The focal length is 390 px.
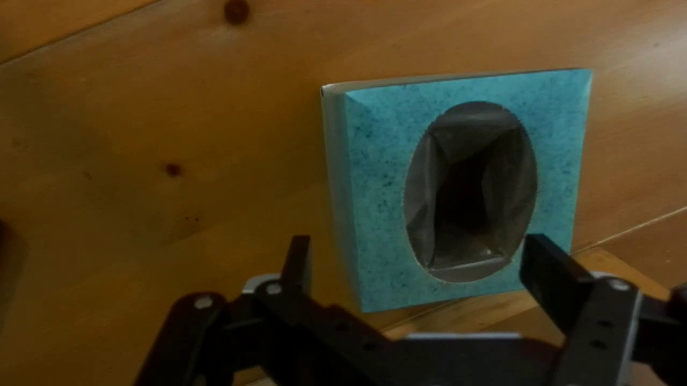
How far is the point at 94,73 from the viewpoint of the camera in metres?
0.27

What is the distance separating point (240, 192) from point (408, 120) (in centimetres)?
17.7

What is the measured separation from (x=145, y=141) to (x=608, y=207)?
1.333ft

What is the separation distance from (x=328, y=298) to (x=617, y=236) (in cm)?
28.2

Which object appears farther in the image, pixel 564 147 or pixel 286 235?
pixel 286 235

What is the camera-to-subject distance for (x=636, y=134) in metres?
0.35

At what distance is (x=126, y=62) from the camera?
272mm

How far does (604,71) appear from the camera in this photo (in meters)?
0.33

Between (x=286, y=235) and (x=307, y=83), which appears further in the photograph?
(x=286, y=235)

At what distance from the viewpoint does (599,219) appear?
372mm

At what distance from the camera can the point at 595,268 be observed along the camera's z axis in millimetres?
347

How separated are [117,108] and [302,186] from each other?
0.14 meters

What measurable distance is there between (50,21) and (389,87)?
23.8 centimetres

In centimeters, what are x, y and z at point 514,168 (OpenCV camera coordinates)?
(8.7, -1.4, 20.4)

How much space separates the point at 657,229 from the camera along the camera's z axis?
0.38 meters

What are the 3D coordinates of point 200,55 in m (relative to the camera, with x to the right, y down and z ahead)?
(-0.103, -0.099, 0.278)

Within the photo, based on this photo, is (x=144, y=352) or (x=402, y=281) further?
(x=144, y=352)

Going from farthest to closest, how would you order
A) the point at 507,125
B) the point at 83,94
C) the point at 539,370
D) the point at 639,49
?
the point at 639,49 → the point at 83,94 → the point at 507,125 → the point at 539,370

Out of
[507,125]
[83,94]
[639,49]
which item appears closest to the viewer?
[507,125]

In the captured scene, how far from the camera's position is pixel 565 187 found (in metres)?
0.20

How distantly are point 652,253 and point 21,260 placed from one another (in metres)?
0.56

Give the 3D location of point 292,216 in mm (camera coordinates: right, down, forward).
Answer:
(-45, 17, 327)

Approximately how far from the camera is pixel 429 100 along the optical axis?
17.9cm
